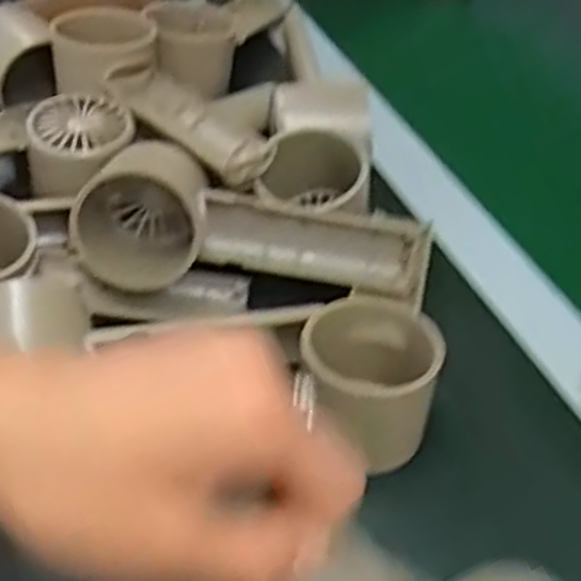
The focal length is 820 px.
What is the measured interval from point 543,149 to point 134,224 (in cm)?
40.7

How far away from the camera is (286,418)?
218 mm

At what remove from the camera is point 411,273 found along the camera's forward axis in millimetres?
407

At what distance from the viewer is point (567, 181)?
2.262 ft

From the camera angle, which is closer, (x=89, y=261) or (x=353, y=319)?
(x=353, y=319)

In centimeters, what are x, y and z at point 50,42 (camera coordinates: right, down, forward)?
(-13.7, -14.1, 46.6)

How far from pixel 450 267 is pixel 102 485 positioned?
0.273m

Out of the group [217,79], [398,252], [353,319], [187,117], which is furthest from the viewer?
[217,79]

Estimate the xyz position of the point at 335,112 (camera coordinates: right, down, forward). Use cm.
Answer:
(2.5, -9.7, 44.5)

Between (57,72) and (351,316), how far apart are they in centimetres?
23.7

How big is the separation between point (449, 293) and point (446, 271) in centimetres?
1.2

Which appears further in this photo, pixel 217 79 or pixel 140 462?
pixel 217 79

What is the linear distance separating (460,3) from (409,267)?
39.2cm

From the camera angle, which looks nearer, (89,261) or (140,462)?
(140,462)

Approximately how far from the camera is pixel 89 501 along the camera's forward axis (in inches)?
8.25

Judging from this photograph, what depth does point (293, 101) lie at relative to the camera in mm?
450

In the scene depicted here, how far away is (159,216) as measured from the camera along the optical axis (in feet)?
1.413

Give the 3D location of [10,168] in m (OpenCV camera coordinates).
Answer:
(-0.165, -0.073, 0.489)

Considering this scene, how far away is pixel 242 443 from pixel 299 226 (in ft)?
0.644

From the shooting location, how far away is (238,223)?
0.393 m

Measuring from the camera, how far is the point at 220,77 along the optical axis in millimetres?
512

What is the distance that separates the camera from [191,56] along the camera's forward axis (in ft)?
1.604

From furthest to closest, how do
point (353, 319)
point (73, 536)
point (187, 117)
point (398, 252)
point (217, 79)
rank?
point (217, 79), point (187, 117), point (398, 252), point (353, 319), point (73, 536)
